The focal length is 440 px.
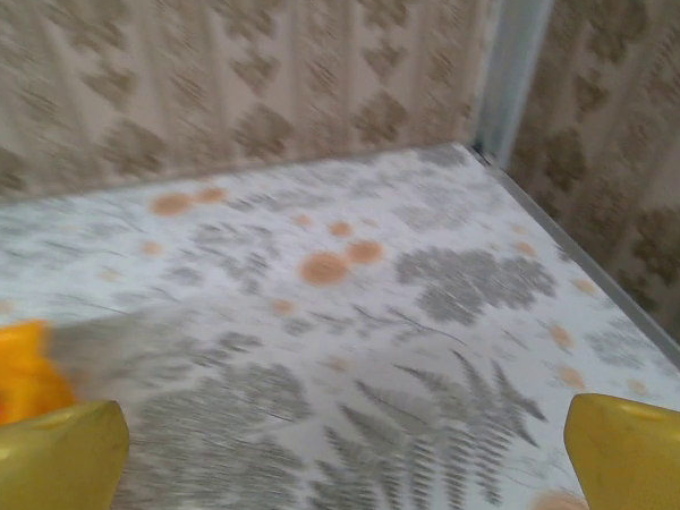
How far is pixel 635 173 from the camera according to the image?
0.382m

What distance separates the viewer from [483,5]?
1.545 feet

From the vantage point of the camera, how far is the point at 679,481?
6.5cm

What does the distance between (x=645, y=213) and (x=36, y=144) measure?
0.586m

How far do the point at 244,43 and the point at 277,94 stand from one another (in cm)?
6.2

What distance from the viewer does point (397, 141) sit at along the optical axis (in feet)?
1.831

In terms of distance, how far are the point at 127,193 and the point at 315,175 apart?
0.647 feet

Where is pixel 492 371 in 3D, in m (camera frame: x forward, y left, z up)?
(0.301, -0.104, -0.079)

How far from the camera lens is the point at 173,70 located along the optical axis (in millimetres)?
436

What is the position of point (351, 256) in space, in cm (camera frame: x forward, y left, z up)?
(38.7, -1.0, -0.1)

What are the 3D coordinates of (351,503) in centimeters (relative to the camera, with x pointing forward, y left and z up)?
(23.9, -0.6, -13.4)

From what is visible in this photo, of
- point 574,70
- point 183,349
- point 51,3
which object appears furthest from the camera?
point 574,70

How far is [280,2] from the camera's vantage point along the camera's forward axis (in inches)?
16.54

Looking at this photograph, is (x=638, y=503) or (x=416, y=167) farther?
(x=416, y=167)

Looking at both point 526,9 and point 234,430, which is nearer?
point 234,430

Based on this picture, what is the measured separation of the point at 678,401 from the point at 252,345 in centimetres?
28.4

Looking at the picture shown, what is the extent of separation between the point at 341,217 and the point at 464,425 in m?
0.223

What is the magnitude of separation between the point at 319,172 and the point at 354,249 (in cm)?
13.3

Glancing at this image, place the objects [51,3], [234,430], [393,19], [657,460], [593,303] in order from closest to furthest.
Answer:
[657,460], [234,430], [593,303], [51,3], [393,19]

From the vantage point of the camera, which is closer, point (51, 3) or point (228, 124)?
point (51, 3)

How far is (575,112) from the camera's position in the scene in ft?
1.443

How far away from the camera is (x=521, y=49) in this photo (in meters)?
0.476

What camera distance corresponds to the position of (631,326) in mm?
328
